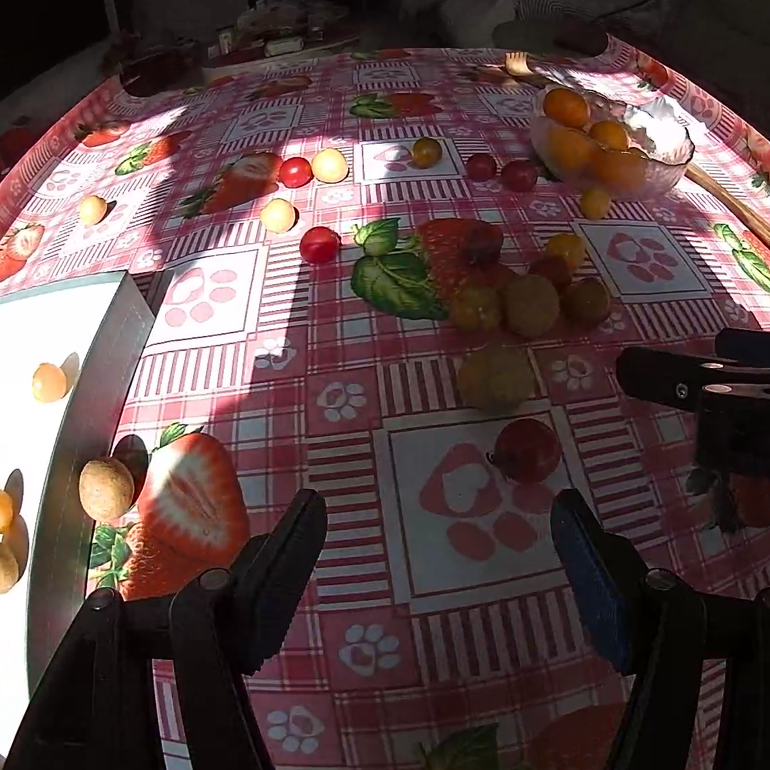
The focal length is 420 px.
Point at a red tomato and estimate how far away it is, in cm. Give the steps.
Position in the image: (528, 451)
Opposite edges: (497, 436), (557, 466)
Apparent size = sqrt((557 - 497)^2 + (466 - 436)^2) = 67 px
Actual size ≈ 2.3 cm
Distance = focal length * actual size / apparent size = 420 * 2.3 / 67 = 14.4 cm
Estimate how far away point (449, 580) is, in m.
0.128
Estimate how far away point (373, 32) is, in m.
2.349
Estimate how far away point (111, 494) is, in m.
0.117
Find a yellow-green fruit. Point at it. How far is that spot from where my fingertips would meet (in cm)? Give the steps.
Where the fingertips would meet: pixel (437, 496), depth ≈ 13.1 cm
Yellow-green fruit: pixel (496, 379), depth ≈ 14.9 cm
Forward = object depth - fingertip depth = 14.9 - 13.1 = 1.8 cm
Right of the fingertips ≈ 2.1 cm
Down from the fingertips ≈ -3.7 cm
Distance = sqrt(forward^2 + right^2 + down^2) = sqrt(1.8^2 + 2.1^2 + (-3.7)^2) = 4.6 cm
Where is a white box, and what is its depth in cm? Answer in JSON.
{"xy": [115, 324], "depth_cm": 14.6}
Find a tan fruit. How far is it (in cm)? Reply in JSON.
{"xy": [106, 488], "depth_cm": 11.6}
